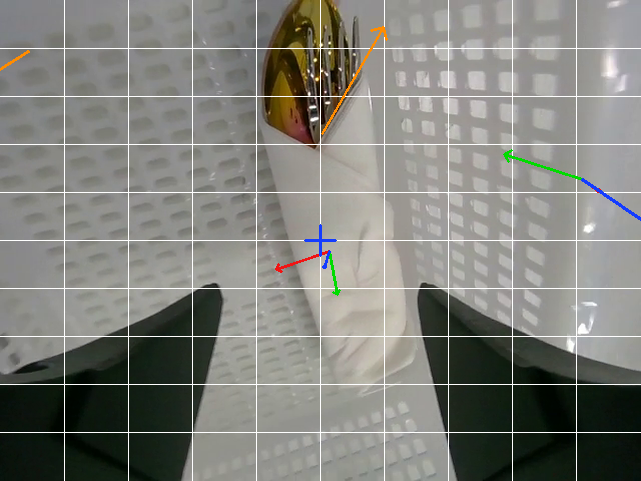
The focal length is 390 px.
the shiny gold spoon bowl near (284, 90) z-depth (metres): 0.160
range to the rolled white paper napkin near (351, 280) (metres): 0.213
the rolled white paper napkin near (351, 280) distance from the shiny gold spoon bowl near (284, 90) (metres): 0.102
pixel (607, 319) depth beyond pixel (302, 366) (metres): 0.047
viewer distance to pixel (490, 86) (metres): 0.203
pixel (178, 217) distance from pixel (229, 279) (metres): 0.045
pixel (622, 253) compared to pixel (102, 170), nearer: pixel (102, 170)
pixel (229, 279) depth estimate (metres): 0.223
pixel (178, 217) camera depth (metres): 0.200
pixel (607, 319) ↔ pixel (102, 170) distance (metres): 0.370
